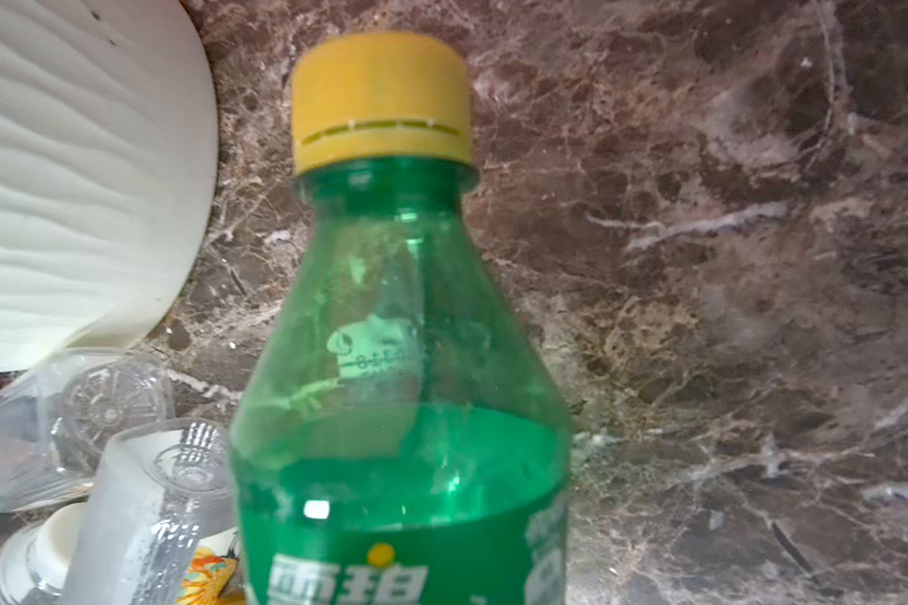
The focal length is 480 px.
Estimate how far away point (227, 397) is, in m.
0.249
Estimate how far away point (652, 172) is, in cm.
17.2
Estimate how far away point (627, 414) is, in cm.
17.5
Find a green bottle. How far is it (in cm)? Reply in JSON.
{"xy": [426, 593], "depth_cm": 5.9}
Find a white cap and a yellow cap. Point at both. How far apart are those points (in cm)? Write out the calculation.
White cap: at (59, 533), depth ≈ 23.6 cm
Yellow cap: at (379, 86), depth ≈ 7.1 cm
Difference in the image plane ≈ 20.7 cm
Depth difference = 23.6 − 7.1 = 16.5 cm
Distance = √(difference in the image plane² + depth difference²) = √(20.7² + 16.5²) = 26.5 cm
